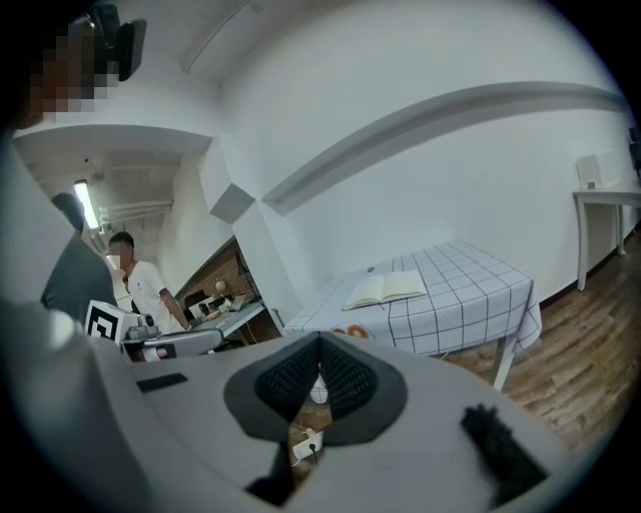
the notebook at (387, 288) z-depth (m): 0.52
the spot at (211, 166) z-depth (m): 0.91
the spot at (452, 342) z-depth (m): 0.29
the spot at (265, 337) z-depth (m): 1.70
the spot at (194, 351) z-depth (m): 0.17
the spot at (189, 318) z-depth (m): 1.41
